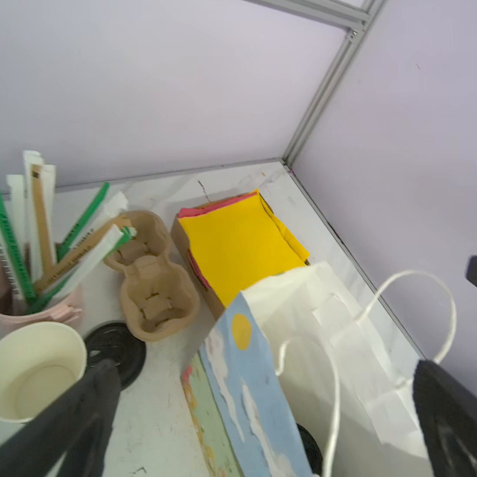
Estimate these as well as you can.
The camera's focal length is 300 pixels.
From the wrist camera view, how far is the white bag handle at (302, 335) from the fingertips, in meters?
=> 0.296 m
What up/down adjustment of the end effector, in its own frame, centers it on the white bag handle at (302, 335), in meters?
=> down 0.211 m
